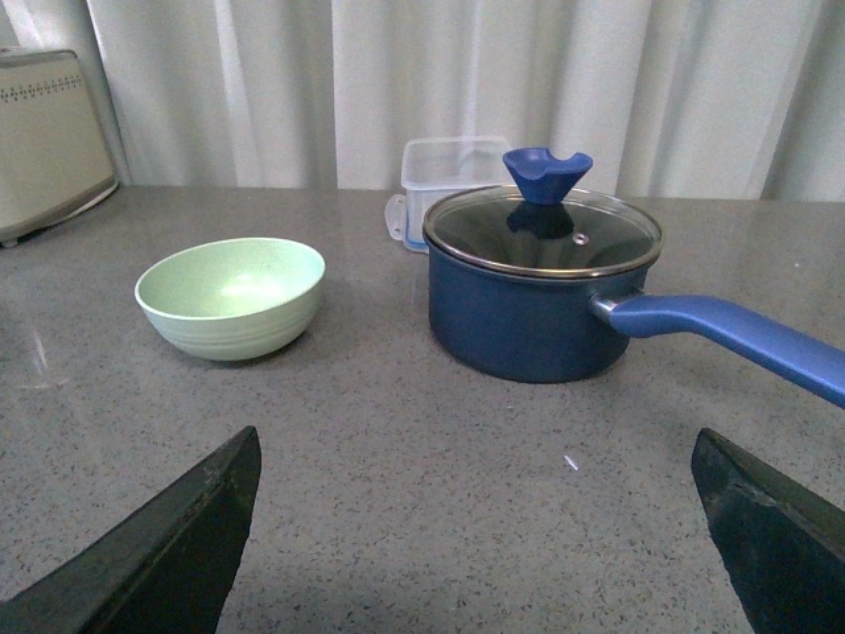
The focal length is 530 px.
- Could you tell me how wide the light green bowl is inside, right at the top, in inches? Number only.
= 5
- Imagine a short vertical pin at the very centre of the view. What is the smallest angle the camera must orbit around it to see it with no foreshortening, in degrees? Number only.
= 30
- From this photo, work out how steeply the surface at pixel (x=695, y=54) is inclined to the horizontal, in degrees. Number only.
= 89
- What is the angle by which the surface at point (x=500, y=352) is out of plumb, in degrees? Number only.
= 6
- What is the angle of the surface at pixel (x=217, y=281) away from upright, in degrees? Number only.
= 28
